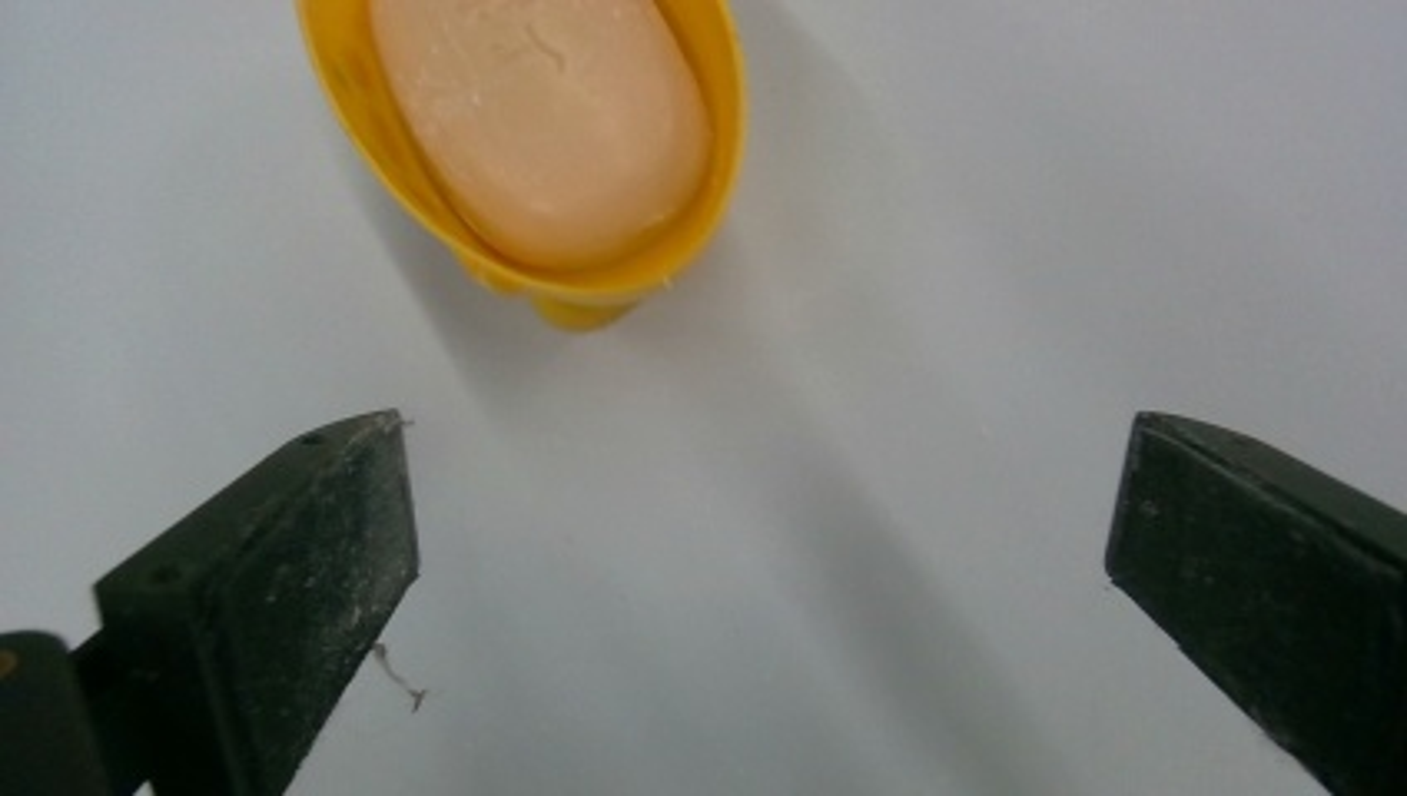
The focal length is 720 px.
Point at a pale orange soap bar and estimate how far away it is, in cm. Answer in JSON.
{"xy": [545, 87], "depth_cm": 13.9}
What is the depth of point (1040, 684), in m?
0.148
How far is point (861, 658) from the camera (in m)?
0.153
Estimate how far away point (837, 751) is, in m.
0.149
